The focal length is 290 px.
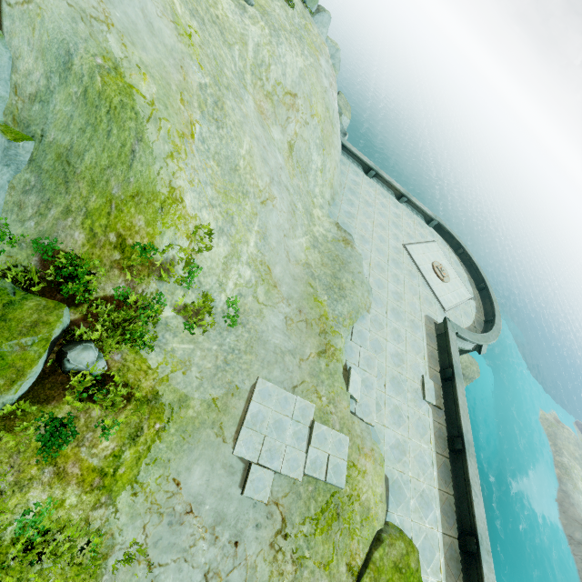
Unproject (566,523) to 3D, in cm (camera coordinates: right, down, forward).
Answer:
(3131, 2645, 3312)

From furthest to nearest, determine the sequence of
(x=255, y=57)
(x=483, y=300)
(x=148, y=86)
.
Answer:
1. (x=483, y=300)
2. (x=255, y=57)
3. (x=148, y=86)

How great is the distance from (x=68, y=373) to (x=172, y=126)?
6.55 m

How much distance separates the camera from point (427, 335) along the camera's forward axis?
1788cm

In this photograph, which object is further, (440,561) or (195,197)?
(440,561)

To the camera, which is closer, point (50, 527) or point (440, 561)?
point (50, 527)

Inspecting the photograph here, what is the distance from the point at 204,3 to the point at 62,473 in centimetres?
1501

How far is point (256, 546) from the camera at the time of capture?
7637mm

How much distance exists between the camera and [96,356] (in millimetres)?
6609

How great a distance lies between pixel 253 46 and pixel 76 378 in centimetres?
1450

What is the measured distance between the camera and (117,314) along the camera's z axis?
26.1ft

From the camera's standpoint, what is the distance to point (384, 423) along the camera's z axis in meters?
12.7

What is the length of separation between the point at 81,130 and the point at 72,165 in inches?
33.7

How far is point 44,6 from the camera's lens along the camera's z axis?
17.9ft

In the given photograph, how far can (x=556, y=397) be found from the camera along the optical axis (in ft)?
217

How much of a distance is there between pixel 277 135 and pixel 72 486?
48.8 ft

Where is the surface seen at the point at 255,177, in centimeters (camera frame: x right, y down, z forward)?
(-142, -449, 1154)

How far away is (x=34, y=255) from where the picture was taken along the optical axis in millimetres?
7289

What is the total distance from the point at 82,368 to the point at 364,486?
9.49 metres

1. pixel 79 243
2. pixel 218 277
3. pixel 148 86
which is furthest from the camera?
pixel 218 277

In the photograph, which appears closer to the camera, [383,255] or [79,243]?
[79,243]

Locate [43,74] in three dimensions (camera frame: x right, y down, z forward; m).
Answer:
(-5.07, -4.44, 5.95)

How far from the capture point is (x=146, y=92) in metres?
7.06
